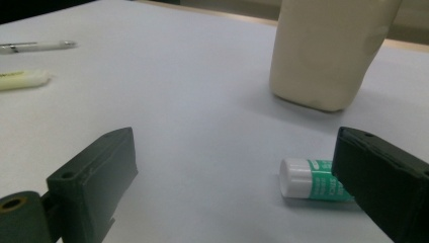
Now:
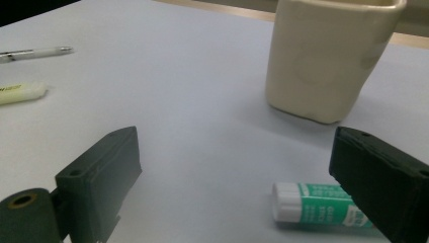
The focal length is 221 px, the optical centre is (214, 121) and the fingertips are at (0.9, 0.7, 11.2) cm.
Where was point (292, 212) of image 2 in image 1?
[302, 185]
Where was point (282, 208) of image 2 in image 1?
[292, 180]
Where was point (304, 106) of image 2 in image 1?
[308, 94]
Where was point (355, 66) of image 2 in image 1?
[358, 51]
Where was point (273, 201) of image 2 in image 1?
[281, 179]
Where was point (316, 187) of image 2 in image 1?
[325, 162]
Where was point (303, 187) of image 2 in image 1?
[312, 162]
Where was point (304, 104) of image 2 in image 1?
[308, 91]
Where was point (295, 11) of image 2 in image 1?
out of view
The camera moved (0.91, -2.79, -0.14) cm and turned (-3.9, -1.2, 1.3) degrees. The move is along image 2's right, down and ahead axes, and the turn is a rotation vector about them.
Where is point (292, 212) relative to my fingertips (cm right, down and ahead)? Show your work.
Same point in image 1: (302, 185)
Lens distortion: small
Corrected for the turn = (302, 185) rotated by (3.9, 1.2, -1.3) degrees = (307, 167)
Shift in y = 167 - 212 = -45 px
Pixels from centre = 167 - 121 = 46 px
Depth = (focal length * move down - pixels from centre * move ahead) / shift = (221 * (-2.79) - 46 * (-0.14)) / (-45) = (-616.59 - (-6.44)) / (-45) = -610.15 / (-45) = 13.6 cm
Right of the camera = (x - centre x) * depth / focal length = (292 - 214) * 13.6 / 221 = 4.8 cm
Down from the camera = (y - centre y) * depth / focal length = (212 - 121) * 13.6 / 221 = 5.6 cm
From the fingertips = (right, down, depth) - fingertips = (4.8, 5.6, 13.6) - (0.9, 0.7, 11.2) = (3.9, 4.9, 2.4) cm
If I closed now, would that point be between the fingertips? no
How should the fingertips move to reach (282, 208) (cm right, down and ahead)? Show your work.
Same point in image 1: (292, 180)
Lens distortion: small
Corrected for the turn = (292, 180) rotated by (3.9, 1.2, -1.3) degrees = (297, 163)
Shift in y = 163 - 208 = -45 px
Pixels from centre = 163 - 121 = 42 px
Depth = (focal length * move down - pixels from centre * move ahead) / shift = (221 * (-2.79) - 42 * (-0.14)) / (-45) = (-616.59 - (-5.88)) / (-45) = -610.71 / (-45) = 13.6 cm
Right of the camera = (x - centre x) * depth / focal length = (282 - 214) * 13.6 / 221 = 4.2 cm
Down from the camera = (y - centre y) * depth / focal length = (208 - 121) * 13.6 / 221 = 5.4 cm
From the fingertips = (right, down, depth) - fingertips = (4.2, 5.4, 13.6) - (0.9, 0.7, 11.2) = (3.3, 4.7, 2.4) cm
If I closed now, would that point be between the fingertips? no
